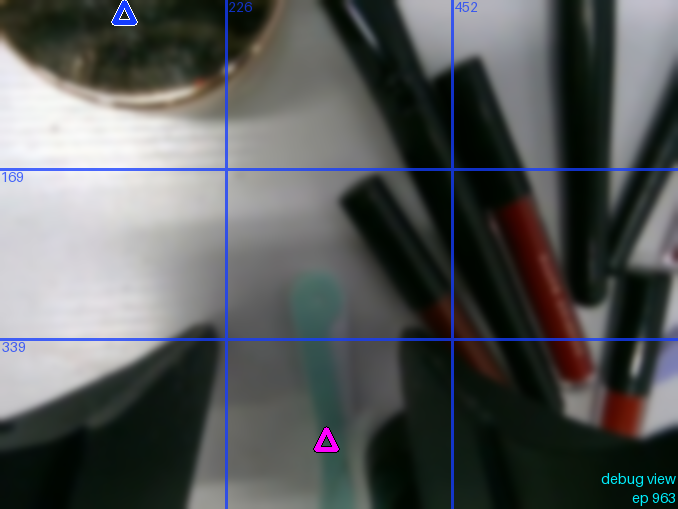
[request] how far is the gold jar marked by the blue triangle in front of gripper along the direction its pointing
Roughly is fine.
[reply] 5 mm.
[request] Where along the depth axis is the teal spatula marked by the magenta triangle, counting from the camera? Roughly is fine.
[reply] 160 mm.
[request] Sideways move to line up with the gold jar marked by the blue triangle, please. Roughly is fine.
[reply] 28 mm to the left.
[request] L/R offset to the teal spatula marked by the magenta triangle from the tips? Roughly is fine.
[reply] 6 mm to the right.
